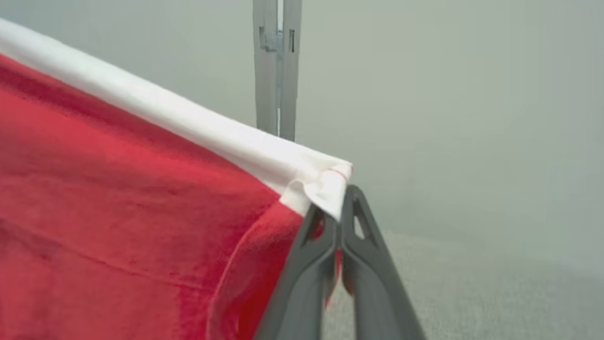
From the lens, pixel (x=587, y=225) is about 21 inches away.
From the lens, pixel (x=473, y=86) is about 18 inches away.
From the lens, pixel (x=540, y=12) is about 16 inches away.
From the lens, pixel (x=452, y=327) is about 11 inches away.
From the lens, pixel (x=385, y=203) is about 24 inches away.
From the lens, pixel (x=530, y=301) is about 12 inches away.
